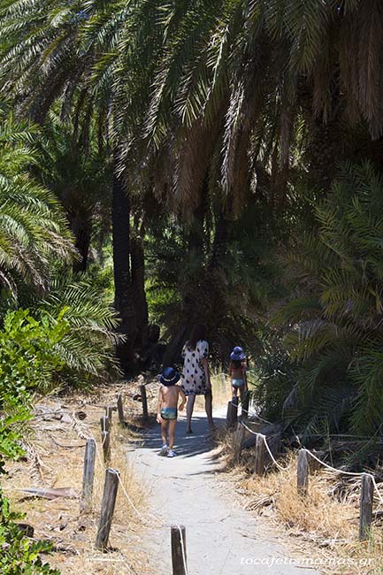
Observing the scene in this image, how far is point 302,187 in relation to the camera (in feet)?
39.7

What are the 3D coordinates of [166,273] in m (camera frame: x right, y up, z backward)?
(-0.68, 0.38, -21.64)

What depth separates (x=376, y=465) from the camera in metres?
7.94

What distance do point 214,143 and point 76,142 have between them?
7249mm

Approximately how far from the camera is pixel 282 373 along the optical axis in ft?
36.6

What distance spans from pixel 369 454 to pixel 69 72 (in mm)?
11269

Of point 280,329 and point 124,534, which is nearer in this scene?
point 124,534

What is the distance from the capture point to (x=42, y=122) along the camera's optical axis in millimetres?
16859

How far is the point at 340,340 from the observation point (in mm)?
9359

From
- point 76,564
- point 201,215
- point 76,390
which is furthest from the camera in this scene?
point 201,215

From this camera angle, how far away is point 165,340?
72.4 ft

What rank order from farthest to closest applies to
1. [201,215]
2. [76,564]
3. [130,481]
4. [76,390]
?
[201,215]
[76,390]
[130,481]
[76,564]

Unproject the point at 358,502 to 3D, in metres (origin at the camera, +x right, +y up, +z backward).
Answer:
(1.59, -2.05, -7.45)

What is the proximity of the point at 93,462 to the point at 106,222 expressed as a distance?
15491 mm

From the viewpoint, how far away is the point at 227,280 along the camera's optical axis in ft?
61.5

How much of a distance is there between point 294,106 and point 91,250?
70.7 feet

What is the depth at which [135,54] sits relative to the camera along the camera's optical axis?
11820mm

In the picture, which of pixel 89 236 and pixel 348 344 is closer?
pixel 348 344

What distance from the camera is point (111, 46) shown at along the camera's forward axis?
553 inches

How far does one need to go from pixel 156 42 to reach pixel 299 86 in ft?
7.65

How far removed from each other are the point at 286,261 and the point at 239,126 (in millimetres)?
1854

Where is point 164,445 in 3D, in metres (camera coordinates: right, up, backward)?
(-0.38, -2.24, -11.12)

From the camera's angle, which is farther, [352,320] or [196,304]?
[196,304]
